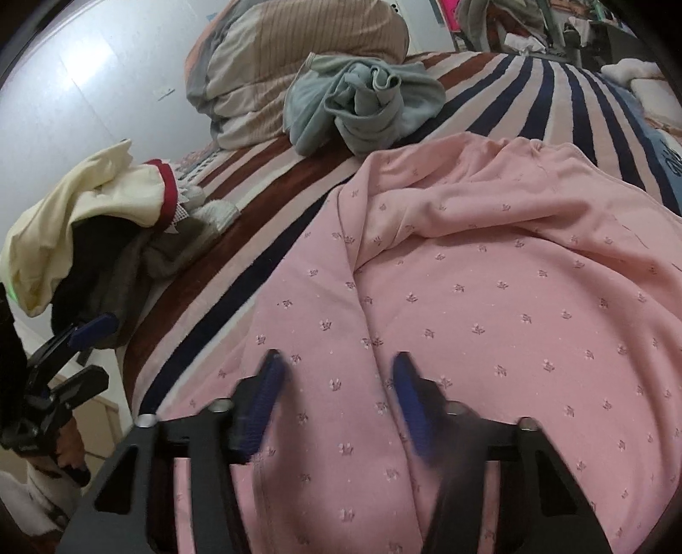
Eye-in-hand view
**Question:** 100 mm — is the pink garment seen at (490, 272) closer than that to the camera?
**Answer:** Nope.

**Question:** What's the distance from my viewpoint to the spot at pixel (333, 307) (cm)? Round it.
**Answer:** 13 cm.

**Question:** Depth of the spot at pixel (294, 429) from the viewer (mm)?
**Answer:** 108 mm.

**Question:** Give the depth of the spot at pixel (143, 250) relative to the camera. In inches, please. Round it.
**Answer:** 9 in.

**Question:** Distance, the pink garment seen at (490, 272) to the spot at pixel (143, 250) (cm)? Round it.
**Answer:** 32 cm.

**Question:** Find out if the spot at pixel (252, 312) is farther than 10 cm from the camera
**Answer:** Yep.

